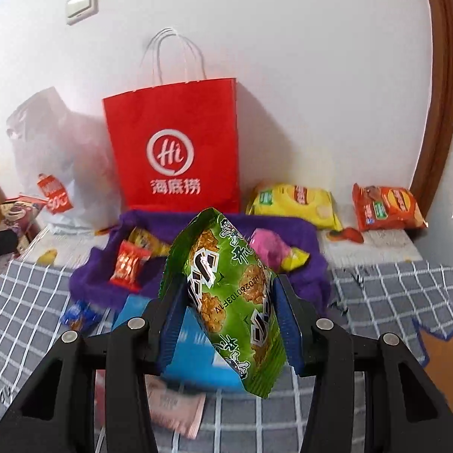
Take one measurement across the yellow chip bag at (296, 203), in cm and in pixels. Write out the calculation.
Actual size ≈ 16.6 cm
Opposite edges: (253, 195), (334, 211)
Size in the image = sqrt((334 - 253)^2 + (211 - 195)^2) = 83 px
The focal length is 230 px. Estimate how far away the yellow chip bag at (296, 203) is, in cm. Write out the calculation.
Distance from the camera = focal length * actual size / size in the image = 230 * 16.6 / 83 = 46.0 cm
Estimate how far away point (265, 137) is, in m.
0.445
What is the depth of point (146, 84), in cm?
38.1
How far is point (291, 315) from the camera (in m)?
0.083
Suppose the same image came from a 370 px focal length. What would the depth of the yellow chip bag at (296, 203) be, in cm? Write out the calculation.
Distance from the camera = focal length * actual size / size in the image = 370 * 16.6 / 83 = 74.0 cm
